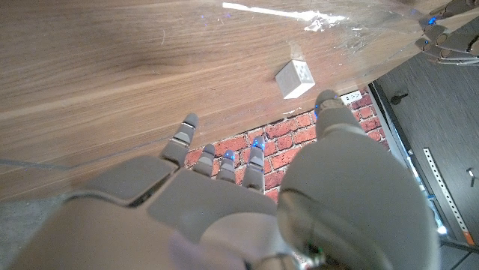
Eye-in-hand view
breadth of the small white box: 7 cm
